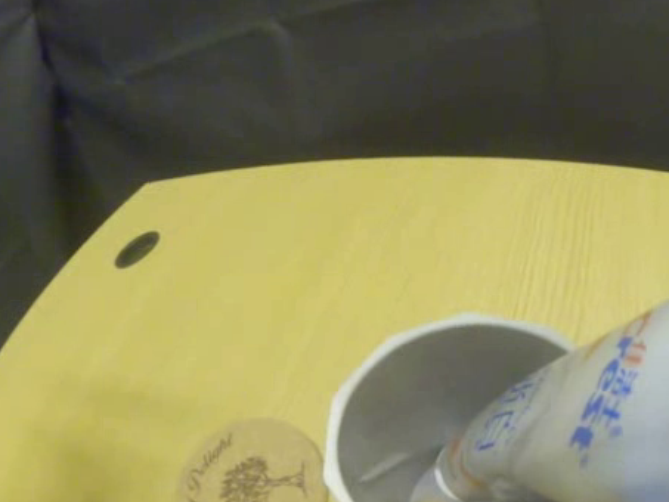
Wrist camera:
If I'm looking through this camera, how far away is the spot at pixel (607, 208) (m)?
0.361 metres
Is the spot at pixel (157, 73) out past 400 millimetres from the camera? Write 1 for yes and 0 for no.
1
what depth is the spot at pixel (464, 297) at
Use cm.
32.9 centimetres
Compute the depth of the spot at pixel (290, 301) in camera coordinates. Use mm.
393 millimetres
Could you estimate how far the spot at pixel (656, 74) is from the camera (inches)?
15.1 inches
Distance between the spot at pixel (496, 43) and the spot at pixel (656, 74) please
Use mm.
171 millimetres
